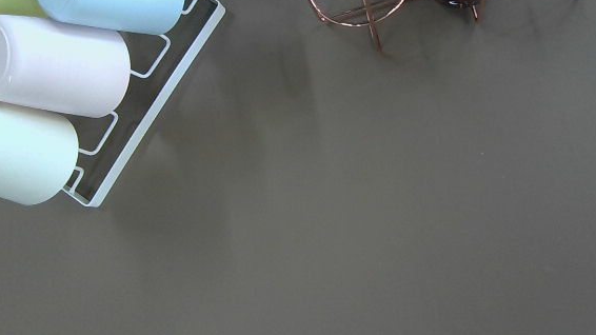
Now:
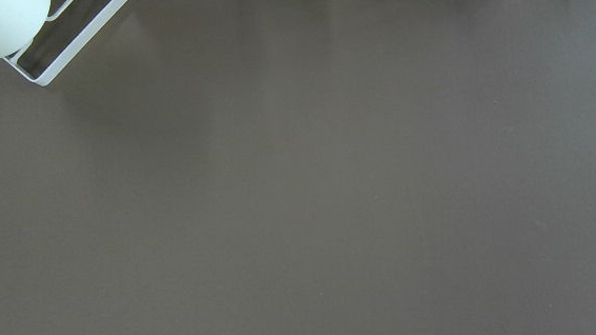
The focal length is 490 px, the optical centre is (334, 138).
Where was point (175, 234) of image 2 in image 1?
[209, 319]
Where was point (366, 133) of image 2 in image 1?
[362, 203]
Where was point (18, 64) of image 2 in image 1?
[76, 192]
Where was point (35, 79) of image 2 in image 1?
[88, 203]
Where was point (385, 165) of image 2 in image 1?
[384, 231]
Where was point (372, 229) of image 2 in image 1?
[380, 294]
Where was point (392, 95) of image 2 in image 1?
[381, 164]
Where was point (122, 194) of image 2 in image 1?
[164, 288]
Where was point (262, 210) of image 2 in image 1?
[279, 288]
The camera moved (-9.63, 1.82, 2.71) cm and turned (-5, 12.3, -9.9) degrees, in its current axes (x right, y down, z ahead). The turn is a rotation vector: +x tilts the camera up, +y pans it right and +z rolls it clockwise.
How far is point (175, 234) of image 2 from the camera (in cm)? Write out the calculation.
Same point in image 1: (209, 319)
Lens distortion: small
Without the rotation = (209, 319) rotated by (5, -12.3, 9.9) degrees = (66, 251)
Disparity in x = 66 - 175 = -109 px
Pixels from centre = 66 - 334 = -268 px
Depth = (focal length * move right - pixels from centre * move ahead) / disparity = (490 * (-9.63) - (-268) * 2.71) / (-109) = (-4718.7 - (-726.28)) / (-109) = -3992.42 / (-109) = 36.6 cm
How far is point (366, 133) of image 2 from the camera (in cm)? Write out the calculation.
Same point in image 1: (362, 203)
Lens distortion: small
Without the rotation = (362, 203) rotated by (5, -12.3, 9.9) degrees = (249, 155)
Disparity in x = 249 - 366 = -117 px
Pixels from centre = 249 - 334 = -85 px
Depth = (focal length * move right - pixels from centre * move ahead) / disparity = (490 * (-9.63) - (-85) * 2.71) / (-117) = (-4718.7 - (-230.35)) / (-117) = -4488.35 / (-117) = 38.4 cm
